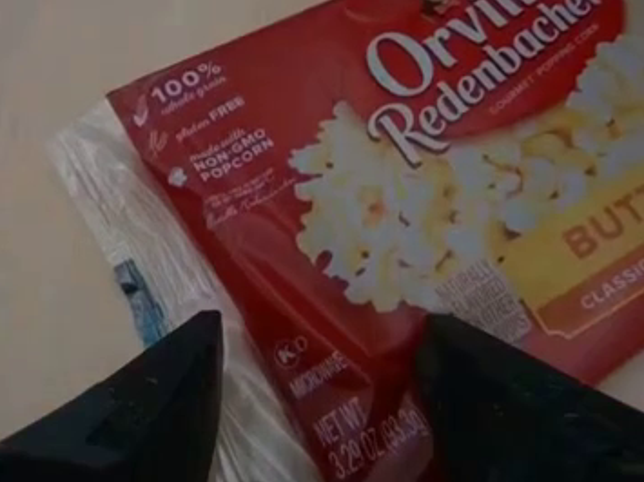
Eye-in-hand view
Query: What is the depth value of the spot at <151, 134>, in mm? Digits only.
Result: 119
Query: Between the spot at <229, 236> and the spot at <332, 406>, how far is it, in mm? Digits only.
Result: 36
Query: the depth at the spot at <441, 370>, in mm? Digits only.
Result: 96
Query: From the camera's viewpoint, is the spot at <120, 278> closer in than the spot at <156, 49>?
Result: Yes.
Query: If I'm looking through this camera, how far away is the spot at <195, 461>, in mm? Digits only.
Result: 81
Query: Depth of the spot at <229, 236> from the viewer, in mm? Digits only.
Result: 109
Query: What is the depth value of the spot at <332, 406>, in mm? Digits only.
Result: 97
